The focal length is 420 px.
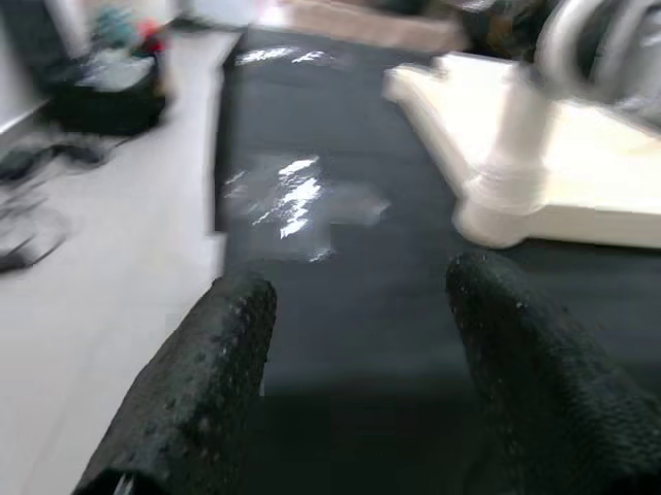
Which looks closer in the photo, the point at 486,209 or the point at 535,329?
the point at 535,329

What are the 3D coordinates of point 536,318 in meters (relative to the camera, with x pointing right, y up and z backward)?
(0.033, -0.012, -0.069)

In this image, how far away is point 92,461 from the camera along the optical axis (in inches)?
2.19

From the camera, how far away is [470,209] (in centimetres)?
26.3

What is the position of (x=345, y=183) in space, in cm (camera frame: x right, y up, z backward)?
(0.6, 4.6, -29.9)

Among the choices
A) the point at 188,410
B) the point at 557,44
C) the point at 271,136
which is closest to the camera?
the point at 188,410

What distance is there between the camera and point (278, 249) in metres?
0.236

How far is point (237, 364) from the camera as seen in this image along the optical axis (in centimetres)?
6.8

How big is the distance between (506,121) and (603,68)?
63 mm

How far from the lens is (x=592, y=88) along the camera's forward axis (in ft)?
0.606

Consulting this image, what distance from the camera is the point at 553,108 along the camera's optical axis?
0.716 ft

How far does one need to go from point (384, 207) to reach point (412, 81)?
0.225 metres

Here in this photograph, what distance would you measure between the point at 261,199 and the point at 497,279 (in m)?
0.212

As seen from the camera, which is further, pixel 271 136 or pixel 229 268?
pixel 271 136

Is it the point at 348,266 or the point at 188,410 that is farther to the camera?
the point at 348,266

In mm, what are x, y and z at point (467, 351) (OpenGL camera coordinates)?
(29, -23, -92)

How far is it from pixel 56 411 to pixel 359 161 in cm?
83.2

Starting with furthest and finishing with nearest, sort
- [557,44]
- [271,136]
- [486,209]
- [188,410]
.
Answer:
1. [271,136]
2. [486,209]
3. [557,44]
4. [188,410]

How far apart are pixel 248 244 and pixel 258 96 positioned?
9.02 inches

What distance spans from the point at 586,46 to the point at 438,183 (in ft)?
0.475

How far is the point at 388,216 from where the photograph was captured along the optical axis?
27.2 centimetres

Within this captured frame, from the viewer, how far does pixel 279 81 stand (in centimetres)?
45.1

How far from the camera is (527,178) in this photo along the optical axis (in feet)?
0.789
